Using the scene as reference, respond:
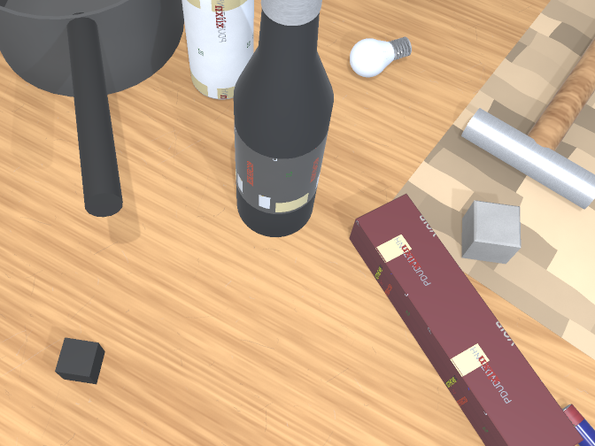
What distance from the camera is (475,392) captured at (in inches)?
16.93

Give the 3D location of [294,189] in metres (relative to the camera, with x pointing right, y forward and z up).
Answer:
(-0.002, 0.443, 0.022)

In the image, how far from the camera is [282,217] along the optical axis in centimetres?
47.7

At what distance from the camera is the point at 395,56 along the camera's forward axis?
1.872 feet

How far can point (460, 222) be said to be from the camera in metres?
0.52

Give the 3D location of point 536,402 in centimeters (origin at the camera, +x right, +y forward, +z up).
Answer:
(15.1, 43.0, -11.4)

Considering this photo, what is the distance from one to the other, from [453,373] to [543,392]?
56mm

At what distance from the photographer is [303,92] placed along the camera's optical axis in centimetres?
36.5

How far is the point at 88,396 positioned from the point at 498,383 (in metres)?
0.27

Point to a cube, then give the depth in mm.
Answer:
(490, 232), 484 mm

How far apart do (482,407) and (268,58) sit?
255 mm

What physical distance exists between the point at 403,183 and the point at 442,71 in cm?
12.1

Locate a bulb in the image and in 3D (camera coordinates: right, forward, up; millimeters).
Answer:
(377, 55), at (66, 554, 139)

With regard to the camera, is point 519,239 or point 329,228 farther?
point 329,228

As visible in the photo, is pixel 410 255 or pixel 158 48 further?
pixel 158 48

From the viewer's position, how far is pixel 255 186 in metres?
0.44

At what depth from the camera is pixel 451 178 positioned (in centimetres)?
54.1

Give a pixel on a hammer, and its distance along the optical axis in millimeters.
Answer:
(561,115), 543 millimeters

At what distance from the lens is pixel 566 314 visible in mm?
496
